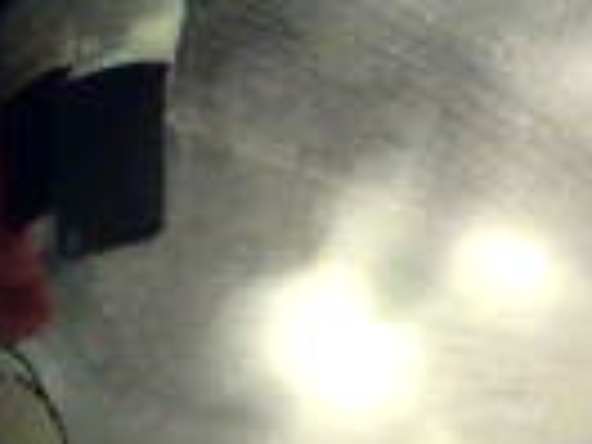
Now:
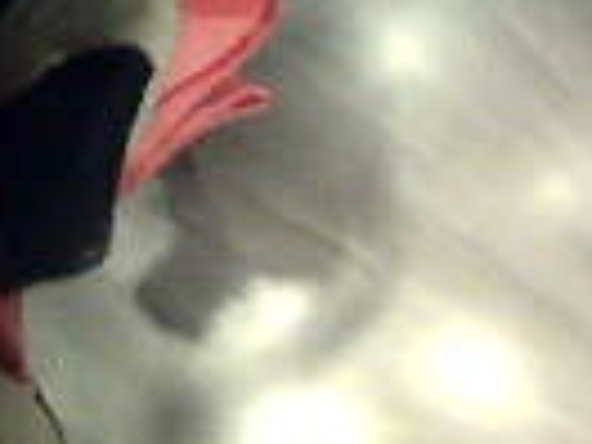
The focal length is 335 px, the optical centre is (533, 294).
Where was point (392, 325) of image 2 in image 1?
[298, 273]
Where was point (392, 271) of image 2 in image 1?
[274, 149]
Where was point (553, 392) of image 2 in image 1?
out of view
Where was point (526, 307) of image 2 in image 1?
out of view
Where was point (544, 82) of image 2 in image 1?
out of view
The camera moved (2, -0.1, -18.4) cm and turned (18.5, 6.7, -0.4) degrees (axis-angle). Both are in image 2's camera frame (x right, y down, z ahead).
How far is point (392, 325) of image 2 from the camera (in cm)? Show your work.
In image 1: (298, 273)
Lens distortion: too large to triangulate
Estimated depth ~ 28.6 cm
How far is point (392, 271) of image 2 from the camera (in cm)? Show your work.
In image 1: (274, 149)
Lens distortion: too large to triangulate
Estimated depth ~ 27.9 cm
